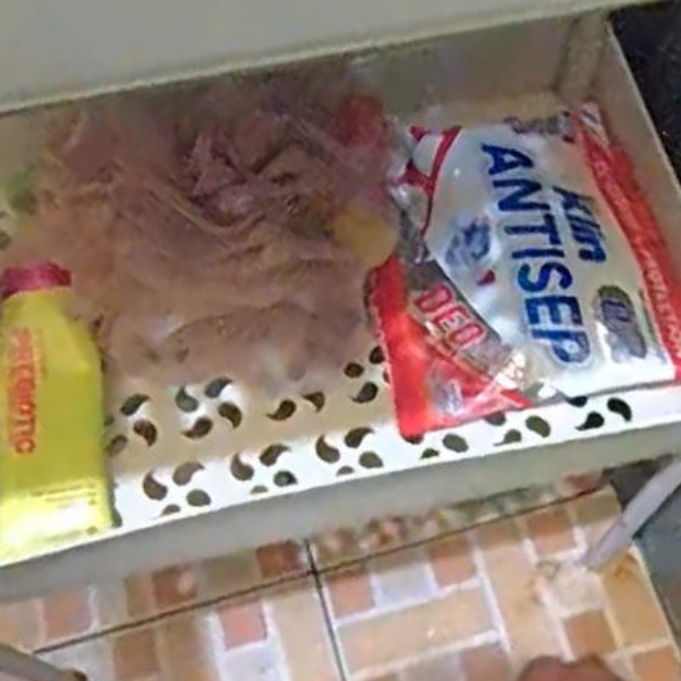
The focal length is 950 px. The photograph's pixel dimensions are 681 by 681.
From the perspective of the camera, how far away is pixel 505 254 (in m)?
0.399

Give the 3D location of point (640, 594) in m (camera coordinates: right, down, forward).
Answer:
(0.187, 0.158, 0.585)

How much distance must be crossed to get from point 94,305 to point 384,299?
12.0 centimetres

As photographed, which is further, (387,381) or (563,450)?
(387,381)

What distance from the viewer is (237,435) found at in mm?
397

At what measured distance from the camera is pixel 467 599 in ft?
1.932

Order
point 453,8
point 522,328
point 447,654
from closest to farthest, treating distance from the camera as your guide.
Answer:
1. point 453,8
2. point 522,328
3. point 447,654

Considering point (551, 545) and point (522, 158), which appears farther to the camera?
point (551, 545)

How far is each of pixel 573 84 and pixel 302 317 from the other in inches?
7.71

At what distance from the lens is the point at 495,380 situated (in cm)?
38.6

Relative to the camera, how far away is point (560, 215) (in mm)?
400

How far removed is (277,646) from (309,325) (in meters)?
0.266

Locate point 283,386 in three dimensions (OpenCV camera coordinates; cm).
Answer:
(-2.4, 1.9, 40.3)

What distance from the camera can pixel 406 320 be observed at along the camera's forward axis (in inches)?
16.02

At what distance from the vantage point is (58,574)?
0.347 meters

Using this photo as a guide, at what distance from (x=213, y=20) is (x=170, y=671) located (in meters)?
0.517

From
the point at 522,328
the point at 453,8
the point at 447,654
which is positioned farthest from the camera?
the point at 447,654

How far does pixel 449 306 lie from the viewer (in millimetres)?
401

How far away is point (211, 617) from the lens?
23.30 inches

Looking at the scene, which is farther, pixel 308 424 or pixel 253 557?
pixel 253 557

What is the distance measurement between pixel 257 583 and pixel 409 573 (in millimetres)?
96

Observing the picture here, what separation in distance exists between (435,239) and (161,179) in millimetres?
126

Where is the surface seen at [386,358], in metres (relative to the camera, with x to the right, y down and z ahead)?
(0.020, 0.008, 0.406)
